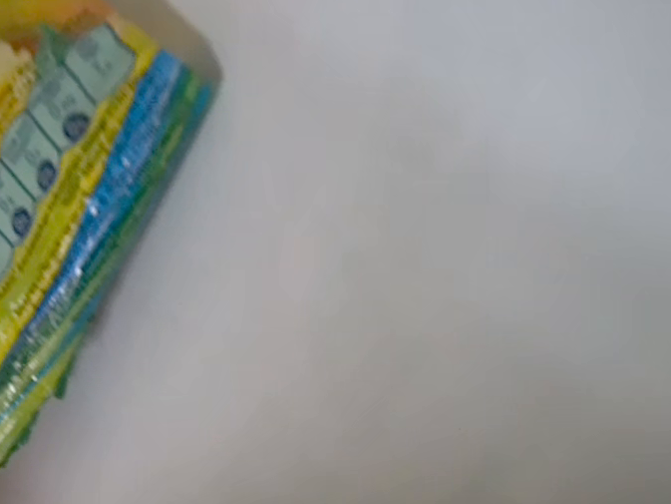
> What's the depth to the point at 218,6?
4.6 inches
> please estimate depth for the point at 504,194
3.1 inches
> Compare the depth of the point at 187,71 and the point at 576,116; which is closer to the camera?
the point at 576,116
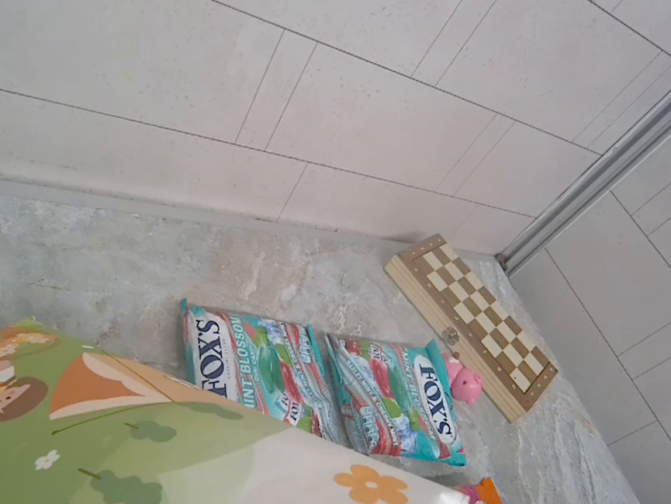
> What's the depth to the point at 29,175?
19.3 inches
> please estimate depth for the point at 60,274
16.8 inches
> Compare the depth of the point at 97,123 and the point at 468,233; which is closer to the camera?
the point at 97,123
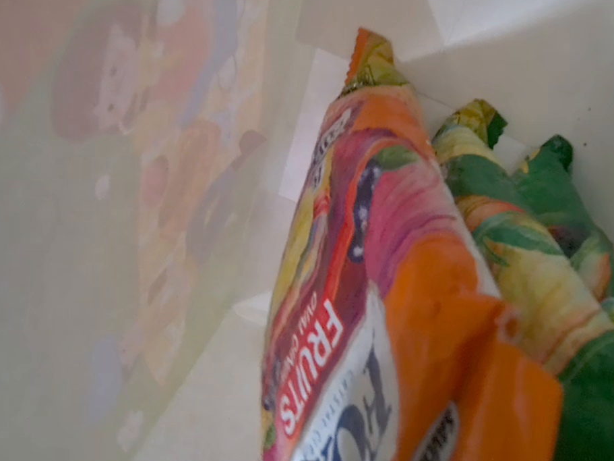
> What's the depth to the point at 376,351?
3.2 inches
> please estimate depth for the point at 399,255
3.3 inches
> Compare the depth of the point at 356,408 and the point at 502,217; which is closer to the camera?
the point at 356,408
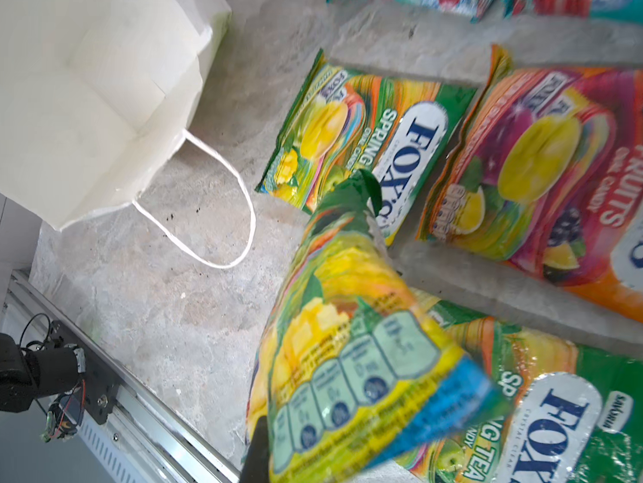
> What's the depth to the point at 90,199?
9.5 inches
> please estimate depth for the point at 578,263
8.0 inches
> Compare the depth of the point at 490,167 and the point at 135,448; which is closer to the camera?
the point at 490,167
